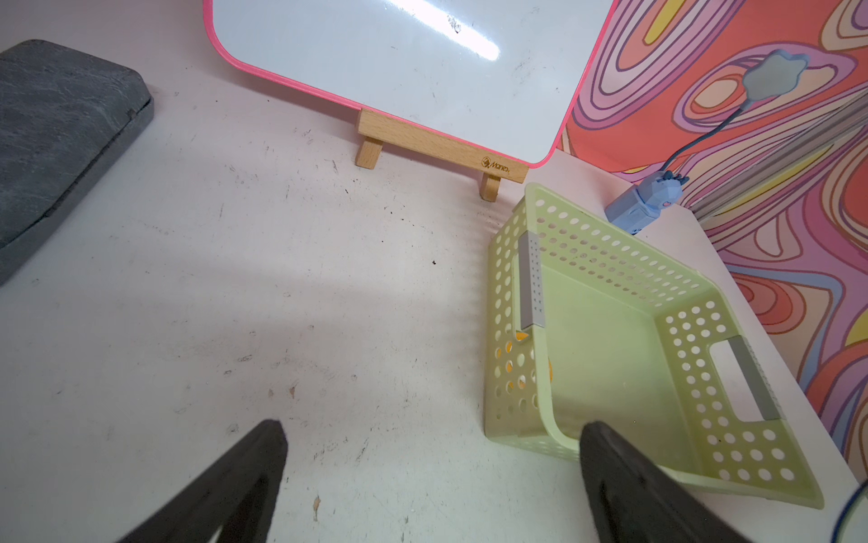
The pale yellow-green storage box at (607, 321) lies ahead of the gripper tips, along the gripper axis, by 0.239 m.
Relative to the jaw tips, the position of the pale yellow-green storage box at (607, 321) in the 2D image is higher.
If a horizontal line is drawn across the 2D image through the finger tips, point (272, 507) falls below it.
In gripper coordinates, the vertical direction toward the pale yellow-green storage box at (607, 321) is down.
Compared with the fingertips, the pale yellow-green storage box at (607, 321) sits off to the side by 0.210 m right.
